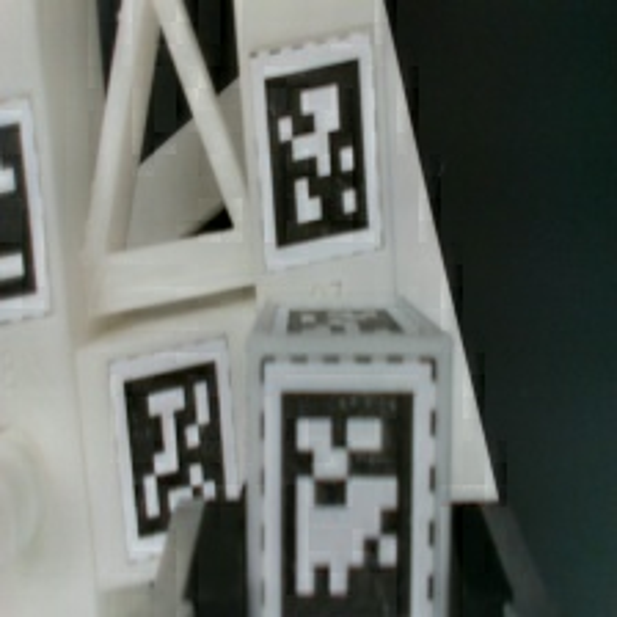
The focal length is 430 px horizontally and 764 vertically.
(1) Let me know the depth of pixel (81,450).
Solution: It's roughly 0.101 m from the lens.
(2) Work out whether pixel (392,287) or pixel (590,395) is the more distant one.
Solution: That would be pixel (590,395).
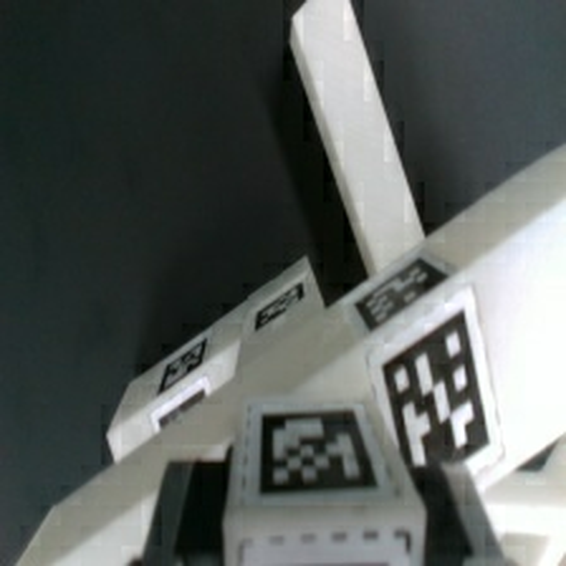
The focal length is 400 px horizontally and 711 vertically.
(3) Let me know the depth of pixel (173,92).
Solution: It's roughly 0.179 m from the lens.
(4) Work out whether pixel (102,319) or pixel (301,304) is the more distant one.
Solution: That would be pixel (102,319).
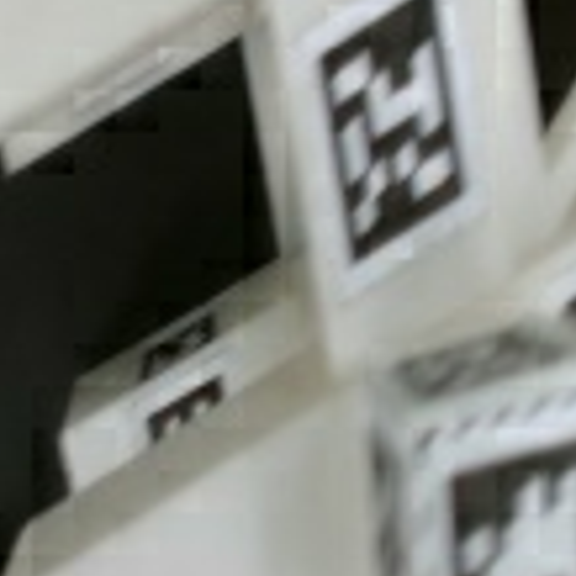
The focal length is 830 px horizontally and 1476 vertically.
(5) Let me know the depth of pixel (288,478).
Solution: It's roughly 0.132 m from the lens.
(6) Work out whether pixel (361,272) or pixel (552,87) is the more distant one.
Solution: That would be pixel (552,87).
